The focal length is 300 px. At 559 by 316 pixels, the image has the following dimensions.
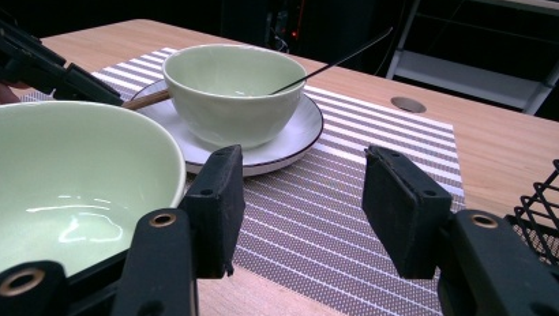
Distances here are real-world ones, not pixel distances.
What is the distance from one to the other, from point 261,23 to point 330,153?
136.0cm

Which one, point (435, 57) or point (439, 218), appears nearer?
point (439, 218)

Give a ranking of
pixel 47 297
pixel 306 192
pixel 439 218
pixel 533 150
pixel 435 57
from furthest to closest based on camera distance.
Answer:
pixel 435 57, pixel 533 150, pixel 306 192, pixel 439 218, pixel 47 297

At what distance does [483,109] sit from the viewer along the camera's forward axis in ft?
1.434

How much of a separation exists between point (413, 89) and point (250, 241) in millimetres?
396

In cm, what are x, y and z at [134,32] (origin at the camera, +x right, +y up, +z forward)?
(-26.3, 22.9, 53.5)

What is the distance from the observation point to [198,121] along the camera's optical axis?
0.751ft

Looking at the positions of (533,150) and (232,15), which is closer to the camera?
(533,150)

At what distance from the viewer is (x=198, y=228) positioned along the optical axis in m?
0.074

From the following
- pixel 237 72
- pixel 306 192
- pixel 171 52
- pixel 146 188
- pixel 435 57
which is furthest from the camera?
pixel 435 57

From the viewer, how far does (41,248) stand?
14.9 centimetres

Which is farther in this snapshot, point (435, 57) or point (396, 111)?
point (435, 57)

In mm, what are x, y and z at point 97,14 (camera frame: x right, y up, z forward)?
(-723, 572, 1172)

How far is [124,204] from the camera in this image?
0.167 metres

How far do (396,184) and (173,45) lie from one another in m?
0.510

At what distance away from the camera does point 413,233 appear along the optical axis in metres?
0.074

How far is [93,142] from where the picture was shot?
159mm

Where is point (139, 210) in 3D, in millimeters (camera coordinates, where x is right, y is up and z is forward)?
(-77, -29, 163)

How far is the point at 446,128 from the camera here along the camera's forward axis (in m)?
0.369

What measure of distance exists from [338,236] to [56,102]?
18.8 cm

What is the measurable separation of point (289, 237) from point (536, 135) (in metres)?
0.387

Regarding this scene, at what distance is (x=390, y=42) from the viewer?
1807 millimetres
